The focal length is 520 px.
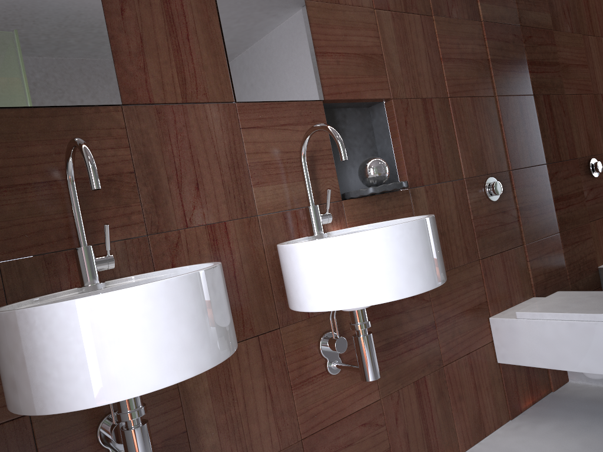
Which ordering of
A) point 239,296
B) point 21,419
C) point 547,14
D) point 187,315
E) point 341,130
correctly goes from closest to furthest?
1. point 187,315
2. point 21,419
3. point 239,296
4. point 341,130
5. point 547,14

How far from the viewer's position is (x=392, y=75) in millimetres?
1830

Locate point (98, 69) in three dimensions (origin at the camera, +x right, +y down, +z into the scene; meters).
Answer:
(-0.48, -0.37, 1.22)

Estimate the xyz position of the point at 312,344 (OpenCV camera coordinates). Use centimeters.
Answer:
(3, 34, 151)

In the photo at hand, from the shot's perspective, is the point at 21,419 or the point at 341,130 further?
the point at 341,130

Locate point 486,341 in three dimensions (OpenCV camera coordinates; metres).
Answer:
(0.70, 0.44, 1.98)

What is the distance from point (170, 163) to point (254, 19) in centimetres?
51

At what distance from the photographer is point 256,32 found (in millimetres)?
1499

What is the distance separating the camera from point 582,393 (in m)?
2.14

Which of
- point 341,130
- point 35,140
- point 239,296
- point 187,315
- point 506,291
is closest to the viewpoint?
point 187,315

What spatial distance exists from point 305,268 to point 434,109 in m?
1.03

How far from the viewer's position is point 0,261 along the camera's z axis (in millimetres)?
1087

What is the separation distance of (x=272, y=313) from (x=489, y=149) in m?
1.22

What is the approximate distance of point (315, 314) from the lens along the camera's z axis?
152 cm

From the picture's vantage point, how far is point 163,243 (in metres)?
1.27

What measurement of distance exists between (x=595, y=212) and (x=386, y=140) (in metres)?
1.05

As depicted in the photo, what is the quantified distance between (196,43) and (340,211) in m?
0.64

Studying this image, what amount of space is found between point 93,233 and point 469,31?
1.70 metres

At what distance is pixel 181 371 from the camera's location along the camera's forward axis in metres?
0.84

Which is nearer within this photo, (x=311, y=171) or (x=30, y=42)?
(x=30, y=42)

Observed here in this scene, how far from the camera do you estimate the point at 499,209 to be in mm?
2120

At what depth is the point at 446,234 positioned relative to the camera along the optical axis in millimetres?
1910

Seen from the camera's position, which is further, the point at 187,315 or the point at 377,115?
the point at 377,115
